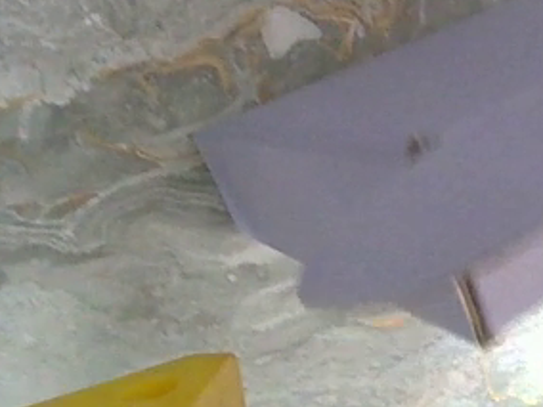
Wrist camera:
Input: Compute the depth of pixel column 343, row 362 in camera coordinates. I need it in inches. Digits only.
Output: 10.9
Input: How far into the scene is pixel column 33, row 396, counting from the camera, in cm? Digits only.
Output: 25.0
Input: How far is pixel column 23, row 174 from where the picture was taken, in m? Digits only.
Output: 0.249
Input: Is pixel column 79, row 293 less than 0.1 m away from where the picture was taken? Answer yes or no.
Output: No.
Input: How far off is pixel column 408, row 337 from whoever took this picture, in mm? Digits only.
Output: 283
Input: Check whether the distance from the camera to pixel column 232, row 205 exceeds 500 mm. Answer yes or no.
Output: No.
